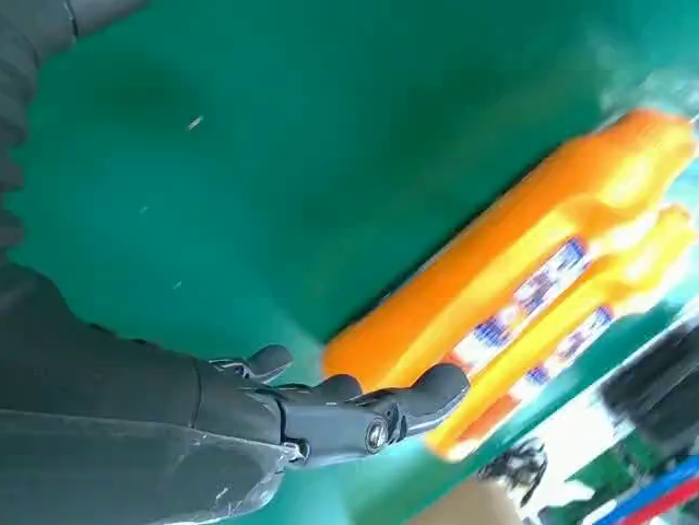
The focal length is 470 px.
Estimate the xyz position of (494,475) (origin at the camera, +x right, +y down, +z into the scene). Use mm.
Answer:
(221, 326, 718)

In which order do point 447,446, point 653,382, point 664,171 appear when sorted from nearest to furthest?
1. point 664,171
2. point 447,446
3. point 653,382

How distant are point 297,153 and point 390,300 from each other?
0.123 m

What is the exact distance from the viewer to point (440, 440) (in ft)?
1.241

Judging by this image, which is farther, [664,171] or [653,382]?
[653,382]

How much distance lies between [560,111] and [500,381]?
20.1cm

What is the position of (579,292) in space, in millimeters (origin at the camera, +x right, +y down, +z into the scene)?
(169, 22, 346)

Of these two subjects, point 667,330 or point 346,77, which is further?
point 667,330

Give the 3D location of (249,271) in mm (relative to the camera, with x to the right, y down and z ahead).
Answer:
(-55, 5, 261)

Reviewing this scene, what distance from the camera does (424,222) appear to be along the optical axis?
0.977ft

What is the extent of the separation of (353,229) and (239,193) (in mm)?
74

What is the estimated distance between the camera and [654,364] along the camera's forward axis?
667 millimetres

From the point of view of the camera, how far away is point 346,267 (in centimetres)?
29.2

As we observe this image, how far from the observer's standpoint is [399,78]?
224mm

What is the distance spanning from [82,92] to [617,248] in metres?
0.294

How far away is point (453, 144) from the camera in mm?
266

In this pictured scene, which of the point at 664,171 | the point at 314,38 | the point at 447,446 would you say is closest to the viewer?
the point at 314,38

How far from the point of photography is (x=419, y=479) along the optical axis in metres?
0.622

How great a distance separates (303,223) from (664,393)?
638 millimetres

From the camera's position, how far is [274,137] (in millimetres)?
215

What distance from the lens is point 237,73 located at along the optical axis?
191mm

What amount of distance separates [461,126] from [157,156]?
15.8 cm

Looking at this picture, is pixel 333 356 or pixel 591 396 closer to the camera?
pixel 333 356
